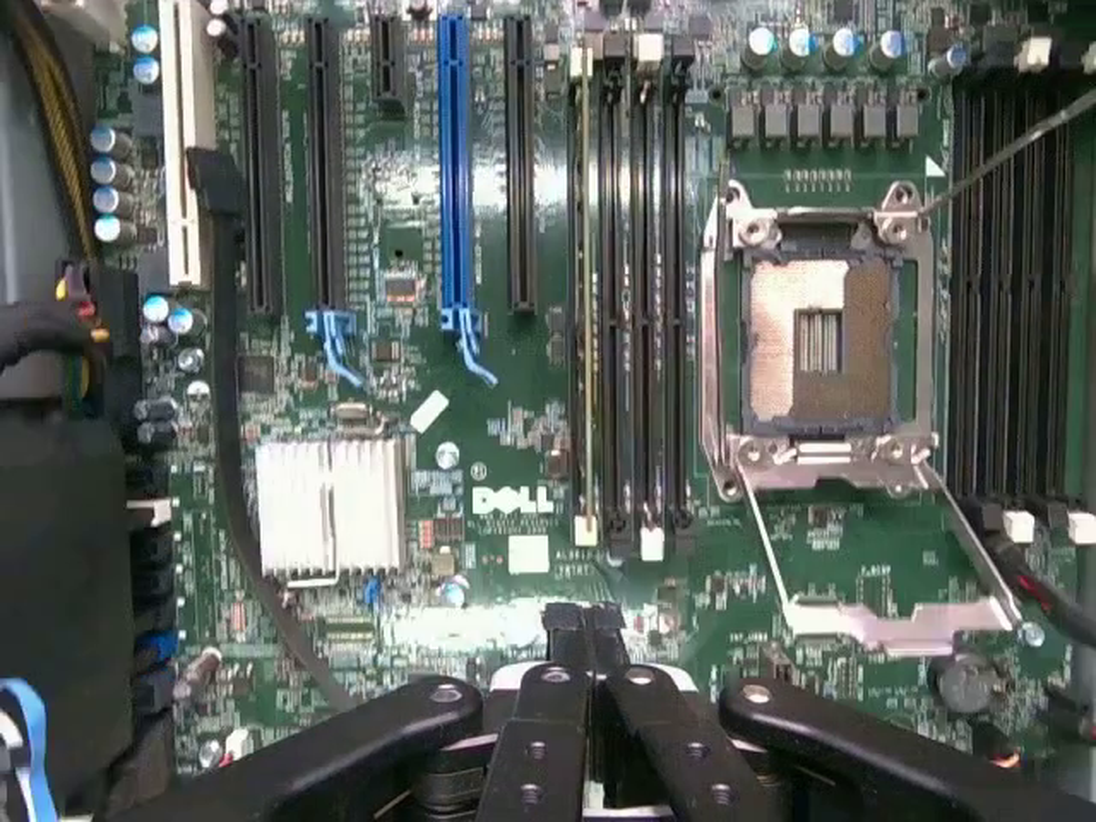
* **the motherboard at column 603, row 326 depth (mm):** 215
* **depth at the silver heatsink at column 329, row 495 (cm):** 21
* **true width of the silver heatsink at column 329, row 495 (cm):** 4
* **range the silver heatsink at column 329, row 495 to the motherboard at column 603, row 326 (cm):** 10
